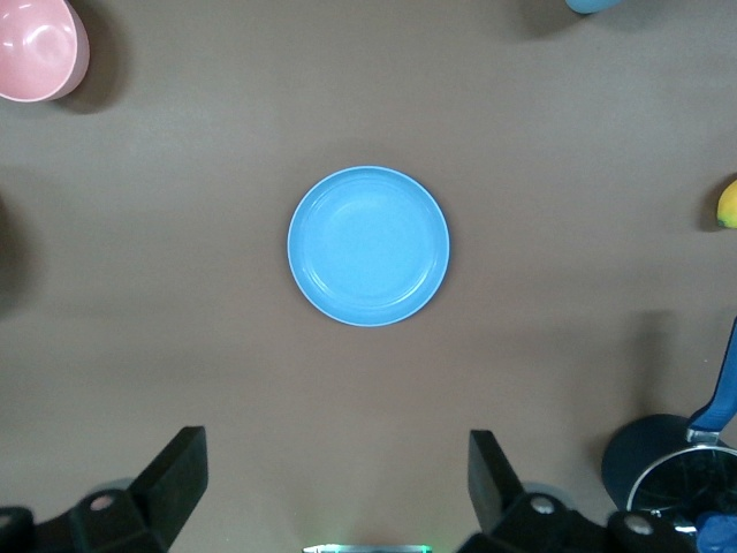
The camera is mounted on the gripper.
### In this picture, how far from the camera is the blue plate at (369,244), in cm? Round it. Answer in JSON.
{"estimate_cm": 57}

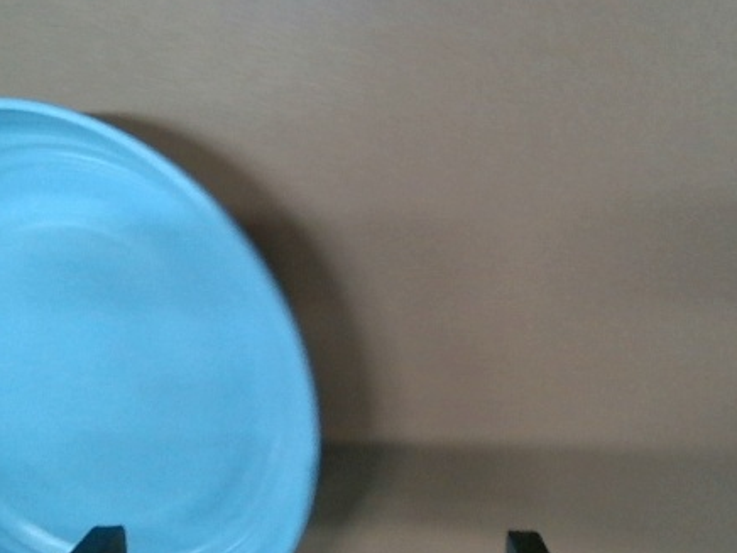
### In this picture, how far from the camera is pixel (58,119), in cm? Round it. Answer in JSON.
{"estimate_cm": 20}

